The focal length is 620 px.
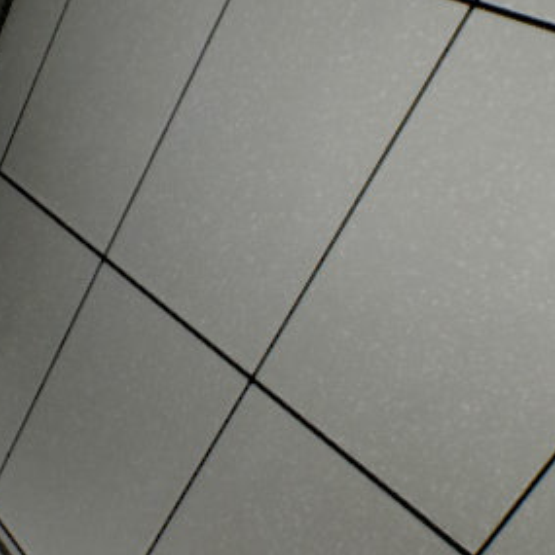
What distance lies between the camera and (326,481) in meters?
1.26

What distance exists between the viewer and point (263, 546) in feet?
4.31

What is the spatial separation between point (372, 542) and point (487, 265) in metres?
0.54

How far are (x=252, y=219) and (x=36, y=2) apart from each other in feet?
3.08

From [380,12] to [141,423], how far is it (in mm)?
1016

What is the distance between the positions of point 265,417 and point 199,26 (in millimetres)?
875

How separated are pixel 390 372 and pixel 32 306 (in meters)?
0.96

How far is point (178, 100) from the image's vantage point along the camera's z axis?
141 cm

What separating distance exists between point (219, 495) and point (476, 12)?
1059 mm

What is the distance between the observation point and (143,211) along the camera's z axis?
1450 millimetres

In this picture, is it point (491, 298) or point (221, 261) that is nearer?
point (491, 298)

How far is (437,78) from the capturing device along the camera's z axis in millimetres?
1172

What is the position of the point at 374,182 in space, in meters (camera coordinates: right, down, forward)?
(0.17, -0.18, 1.22)

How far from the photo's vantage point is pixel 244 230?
1.34m

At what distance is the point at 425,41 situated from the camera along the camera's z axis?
1181 mm

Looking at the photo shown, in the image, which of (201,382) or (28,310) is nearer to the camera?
(201,382)

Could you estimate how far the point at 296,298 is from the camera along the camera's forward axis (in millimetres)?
1285

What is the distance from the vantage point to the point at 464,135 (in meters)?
1.15

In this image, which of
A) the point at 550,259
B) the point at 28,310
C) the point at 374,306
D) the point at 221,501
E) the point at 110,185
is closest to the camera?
the point at 550,259

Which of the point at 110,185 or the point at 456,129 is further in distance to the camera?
the point at 110,185

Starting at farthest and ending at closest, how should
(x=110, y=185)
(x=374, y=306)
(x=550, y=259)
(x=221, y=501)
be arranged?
(x=110, y=185)
(x=221, y=501)
(x=374, y=306)
(x=550, y=259)

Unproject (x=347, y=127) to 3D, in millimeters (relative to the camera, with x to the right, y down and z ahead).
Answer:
(124, -294, 1241)

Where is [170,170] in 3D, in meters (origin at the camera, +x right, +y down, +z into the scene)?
(-0.26, -0.25, 1.42)
